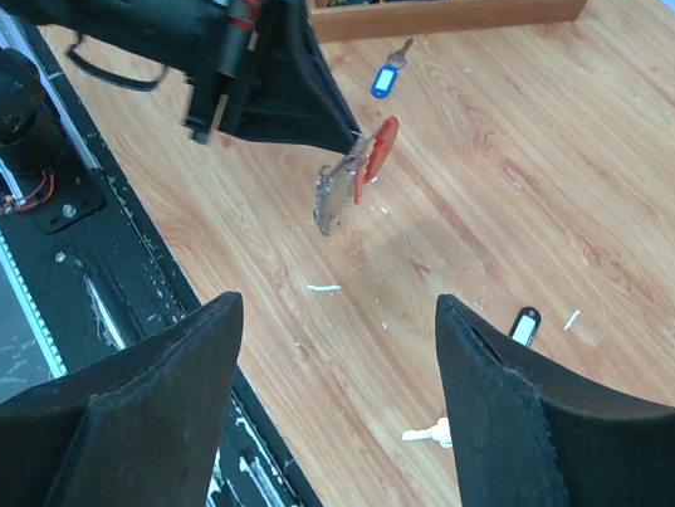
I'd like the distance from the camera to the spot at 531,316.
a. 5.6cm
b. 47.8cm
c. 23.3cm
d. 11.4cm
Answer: b
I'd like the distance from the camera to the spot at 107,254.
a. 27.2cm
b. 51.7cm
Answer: b
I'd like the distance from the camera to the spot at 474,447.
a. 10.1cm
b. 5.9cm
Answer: a
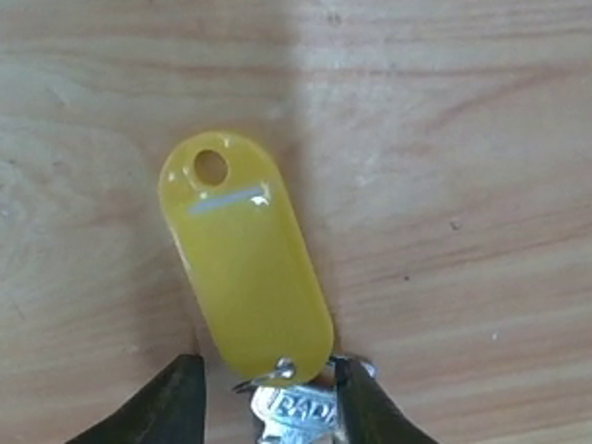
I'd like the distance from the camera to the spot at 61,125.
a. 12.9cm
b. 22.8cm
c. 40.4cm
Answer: a
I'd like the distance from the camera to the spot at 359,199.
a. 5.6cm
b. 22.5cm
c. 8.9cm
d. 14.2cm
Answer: d
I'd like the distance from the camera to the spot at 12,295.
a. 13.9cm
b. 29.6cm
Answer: a
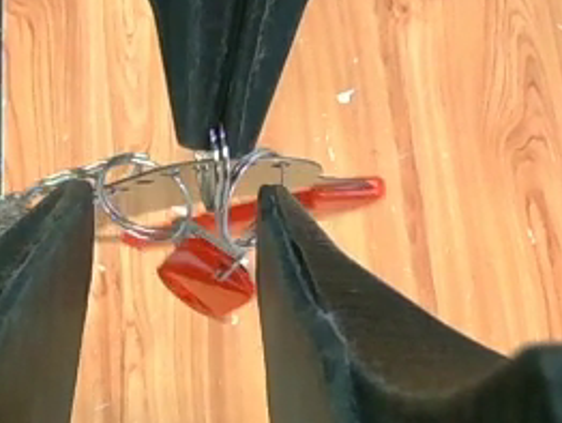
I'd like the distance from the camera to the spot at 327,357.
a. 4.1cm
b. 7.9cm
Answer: b
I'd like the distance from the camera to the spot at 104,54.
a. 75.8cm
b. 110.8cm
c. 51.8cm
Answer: c
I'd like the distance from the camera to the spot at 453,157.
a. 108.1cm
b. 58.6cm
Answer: b
